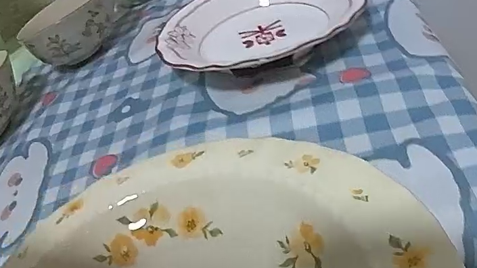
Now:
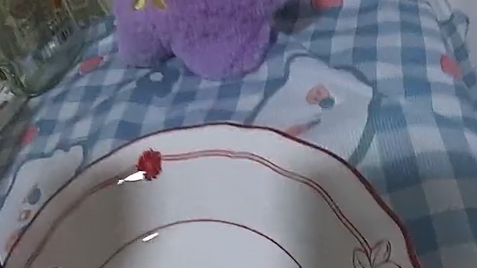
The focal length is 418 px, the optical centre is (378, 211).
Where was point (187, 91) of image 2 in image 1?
out of view
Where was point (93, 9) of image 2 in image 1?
out of view
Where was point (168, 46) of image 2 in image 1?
out of view
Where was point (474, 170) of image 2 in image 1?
out of view
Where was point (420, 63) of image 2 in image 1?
out of view
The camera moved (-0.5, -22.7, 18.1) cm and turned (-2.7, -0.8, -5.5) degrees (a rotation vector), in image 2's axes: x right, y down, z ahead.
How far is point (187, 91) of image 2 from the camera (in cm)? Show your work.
Same point in image 1: out of view, so can't triangulate
Depth: about 22.3 cm
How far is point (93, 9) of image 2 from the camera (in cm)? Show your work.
Same point in image 1: out of view, so can't triangulate
Depth: about 27.4 cm
